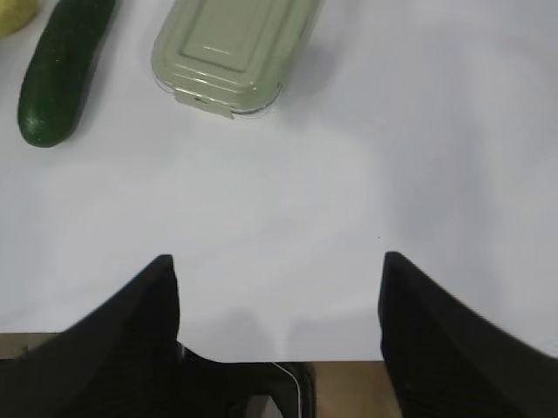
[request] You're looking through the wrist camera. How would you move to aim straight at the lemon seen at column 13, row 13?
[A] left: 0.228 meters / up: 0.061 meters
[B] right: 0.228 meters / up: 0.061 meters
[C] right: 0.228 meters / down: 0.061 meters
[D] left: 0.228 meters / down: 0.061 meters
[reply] A
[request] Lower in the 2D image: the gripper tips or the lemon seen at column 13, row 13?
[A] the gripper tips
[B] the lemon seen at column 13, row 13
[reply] A
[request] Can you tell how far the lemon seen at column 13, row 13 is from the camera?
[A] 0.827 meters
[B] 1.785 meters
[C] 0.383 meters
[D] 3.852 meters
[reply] C
